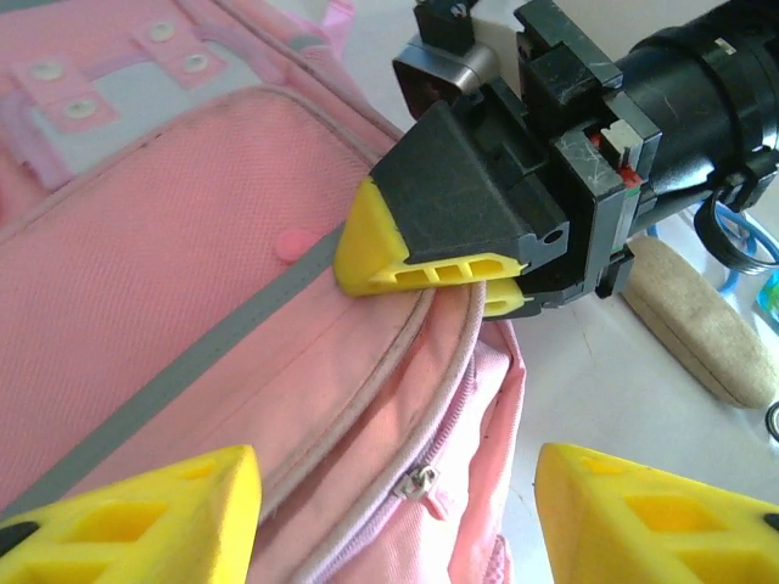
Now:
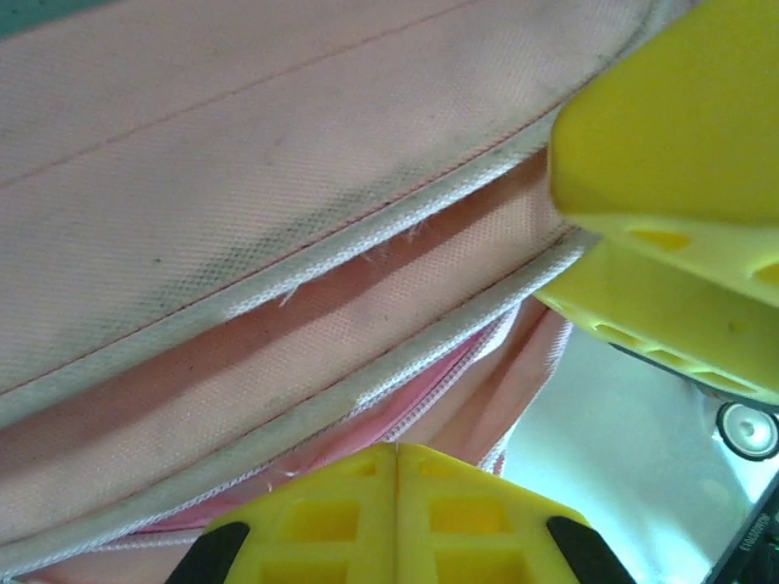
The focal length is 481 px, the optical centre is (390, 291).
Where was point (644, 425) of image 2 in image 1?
[684, 448]
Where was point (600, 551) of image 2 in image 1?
on the gripper
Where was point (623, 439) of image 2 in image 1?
[668, 466]
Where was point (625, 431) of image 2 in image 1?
[666, 458]
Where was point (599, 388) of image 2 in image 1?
[626, 428]
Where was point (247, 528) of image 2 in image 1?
on the gripper
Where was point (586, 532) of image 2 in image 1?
on the gripper
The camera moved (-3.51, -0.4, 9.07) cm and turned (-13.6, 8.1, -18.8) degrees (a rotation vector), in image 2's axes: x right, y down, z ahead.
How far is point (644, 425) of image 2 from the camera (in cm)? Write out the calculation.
Match in image 1: (684, 448)
Lens distortion: small
With the camera's turn undone = (684, 448) rotated by (13.6, -8.1, 18.8) degrees = (544, 389)
Shift in x = 544 - 644 = -100 px
Pixels from centre = 544 - 390 = 154 px
Depth = (focal length · move right - pixels from centre · move ahead) / shift = (481 · (-3.51) - 154 · 9.07) / (-100) = (-1688.31 - 1396.78) / (-100) = -3085.09 / (-100) = 30.9 cm
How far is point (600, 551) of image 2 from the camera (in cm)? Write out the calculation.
Match in image 1: it moves with the camera, so can't triangulate
Estimated depth ≈ 5.7 cm
